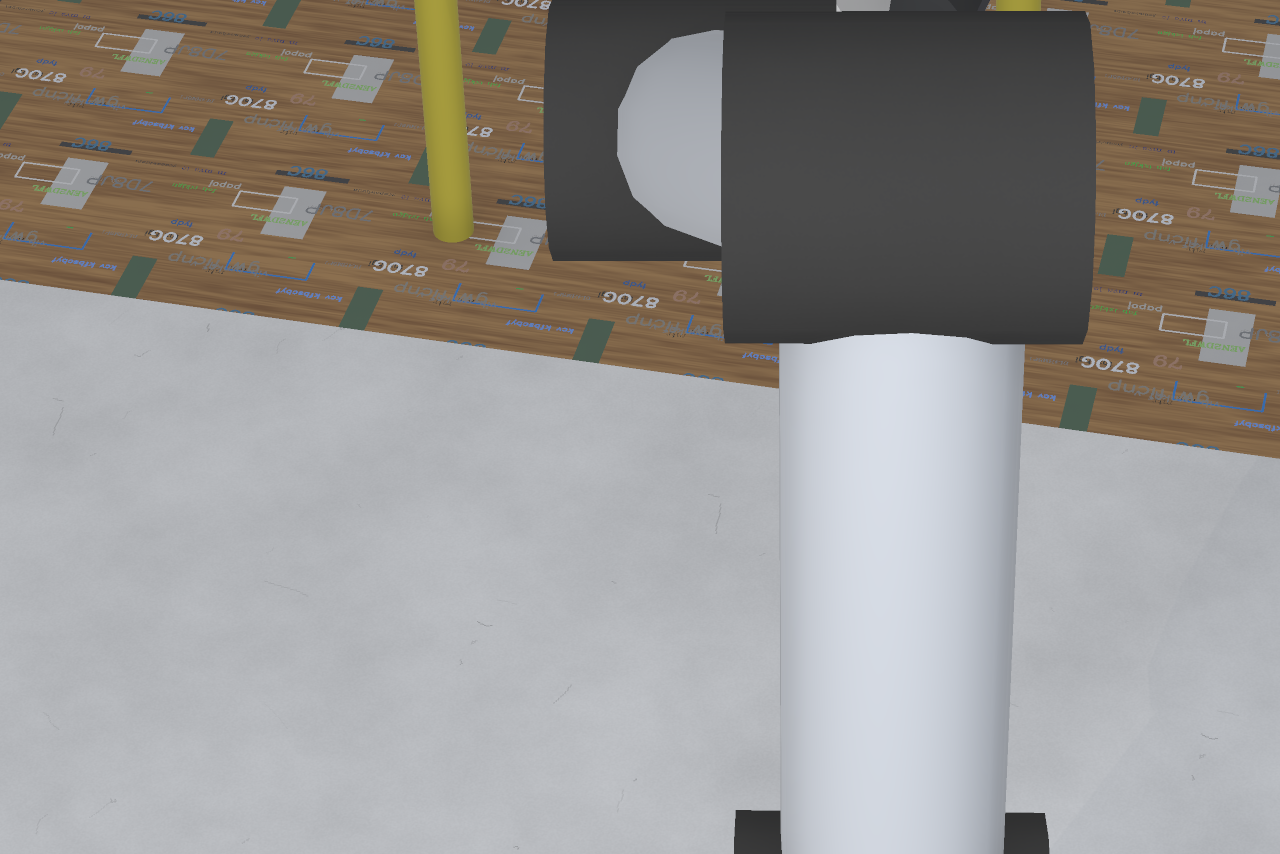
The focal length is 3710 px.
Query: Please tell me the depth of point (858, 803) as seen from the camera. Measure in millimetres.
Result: 870 millimeters
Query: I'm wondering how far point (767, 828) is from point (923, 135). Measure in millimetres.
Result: 223 millimeters
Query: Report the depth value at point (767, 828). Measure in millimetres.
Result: 920 millimeters
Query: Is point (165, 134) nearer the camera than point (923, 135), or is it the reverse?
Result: point (923, 135)
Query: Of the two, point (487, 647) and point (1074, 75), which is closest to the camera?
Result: point (1074, 75)
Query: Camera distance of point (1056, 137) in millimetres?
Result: 765 millimeters
